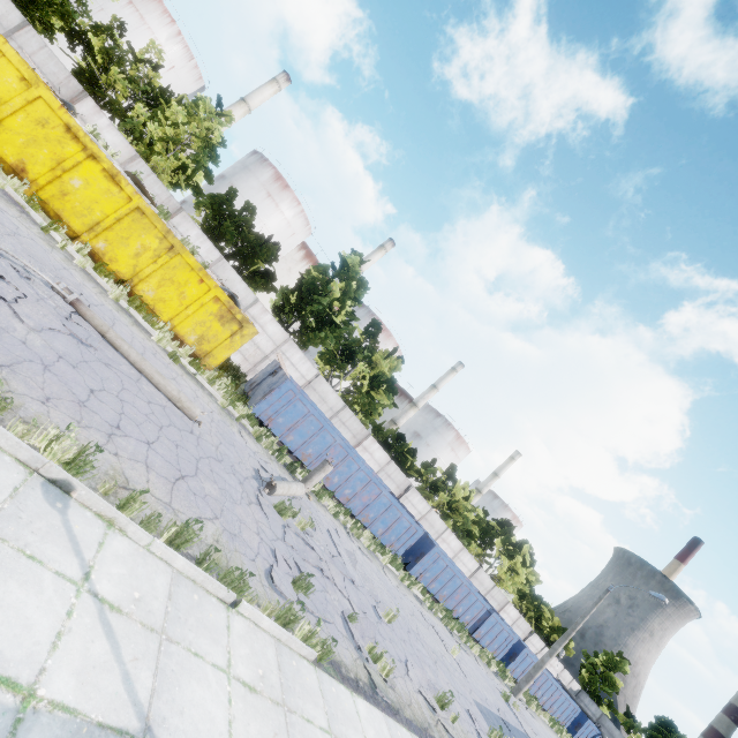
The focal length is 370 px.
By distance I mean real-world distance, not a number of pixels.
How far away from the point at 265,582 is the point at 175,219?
61.8 ft

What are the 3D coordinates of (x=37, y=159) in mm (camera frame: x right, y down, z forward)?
(-10164, -6416, 11312)

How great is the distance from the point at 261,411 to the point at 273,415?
0.58 m

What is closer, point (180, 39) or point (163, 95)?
point (163, 95)

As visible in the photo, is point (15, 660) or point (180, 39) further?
point (180, 39)

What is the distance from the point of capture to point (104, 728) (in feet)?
9.28

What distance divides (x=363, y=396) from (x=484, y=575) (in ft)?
67.7

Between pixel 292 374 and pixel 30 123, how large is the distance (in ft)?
49.8

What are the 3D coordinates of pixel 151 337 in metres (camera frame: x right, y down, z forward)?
(-6.89, -1.01, 11.70)

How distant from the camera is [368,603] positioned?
10.8 m

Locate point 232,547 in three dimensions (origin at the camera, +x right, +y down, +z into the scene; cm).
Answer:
(-240, 313, 648)

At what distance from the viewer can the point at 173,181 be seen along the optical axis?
65.5 feet

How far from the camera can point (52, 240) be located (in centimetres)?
1042

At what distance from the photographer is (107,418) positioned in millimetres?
6094

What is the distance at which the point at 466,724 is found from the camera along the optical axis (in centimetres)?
1037

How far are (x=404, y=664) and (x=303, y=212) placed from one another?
50667 mm

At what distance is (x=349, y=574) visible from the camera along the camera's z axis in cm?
1096

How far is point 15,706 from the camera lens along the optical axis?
2.48m

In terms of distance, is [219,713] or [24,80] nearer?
[219,713]

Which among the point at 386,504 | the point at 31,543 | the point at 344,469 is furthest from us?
the point at 386,504

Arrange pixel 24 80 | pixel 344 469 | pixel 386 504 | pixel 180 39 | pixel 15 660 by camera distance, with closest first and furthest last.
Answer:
pixel 15 660, pixel 24 80, pixel 344 469, pixel 386 504, pixel 180 39

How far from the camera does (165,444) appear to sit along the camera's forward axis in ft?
23.5

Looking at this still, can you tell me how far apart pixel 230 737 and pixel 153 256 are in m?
13.4
